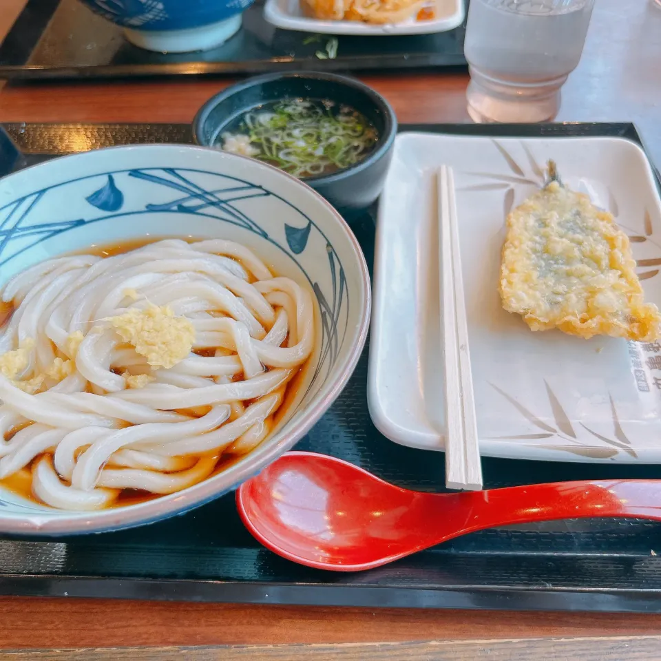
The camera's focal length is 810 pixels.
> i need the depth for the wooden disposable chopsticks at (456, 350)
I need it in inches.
I'd estimate 15.5 in.
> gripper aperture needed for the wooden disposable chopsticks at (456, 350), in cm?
Close to 1.2 cm.
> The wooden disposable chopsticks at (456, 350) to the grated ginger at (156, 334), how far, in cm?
Just about 14.4 cm.
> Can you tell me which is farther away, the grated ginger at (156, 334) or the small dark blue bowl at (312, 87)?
The small dark blue bowl is the farther one.
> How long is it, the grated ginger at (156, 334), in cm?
It comes to about 3.8 cm.
